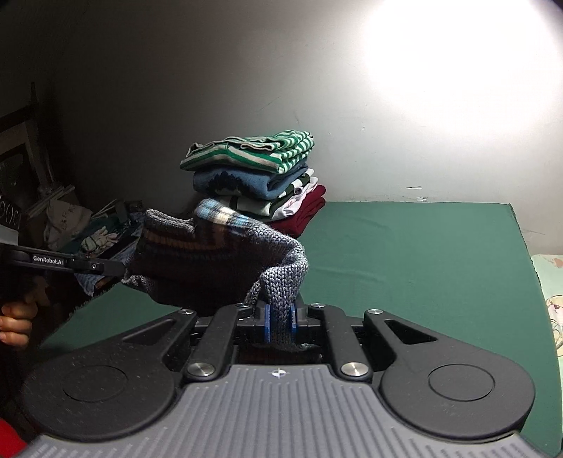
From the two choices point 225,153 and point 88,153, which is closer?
point 225,153

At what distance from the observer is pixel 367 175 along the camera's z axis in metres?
0.619

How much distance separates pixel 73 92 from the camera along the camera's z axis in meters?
1.097

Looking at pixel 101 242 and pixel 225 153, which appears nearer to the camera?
pixel 225 153

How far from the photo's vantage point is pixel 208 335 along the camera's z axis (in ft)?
0.244

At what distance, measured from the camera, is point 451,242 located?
40.2 centimetres

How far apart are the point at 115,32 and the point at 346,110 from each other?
1.090 meters

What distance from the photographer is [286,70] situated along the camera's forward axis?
0.582 metres

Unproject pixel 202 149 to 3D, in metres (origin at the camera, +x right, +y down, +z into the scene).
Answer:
(-0.175, -0.179, 0.553)

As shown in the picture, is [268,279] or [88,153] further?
[88,153]

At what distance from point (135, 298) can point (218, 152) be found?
34.4 cm

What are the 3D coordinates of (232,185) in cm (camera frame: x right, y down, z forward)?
(-9.8, -9.0, 52.5)

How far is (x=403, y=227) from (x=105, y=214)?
1207 mm

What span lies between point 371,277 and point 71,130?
196.8 centimetres

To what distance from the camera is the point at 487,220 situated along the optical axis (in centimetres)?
42.4

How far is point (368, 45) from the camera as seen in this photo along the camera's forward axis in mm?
460

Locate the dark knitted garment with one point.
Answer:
(218, 253)

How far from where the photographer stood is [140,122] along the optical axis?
0.920 m
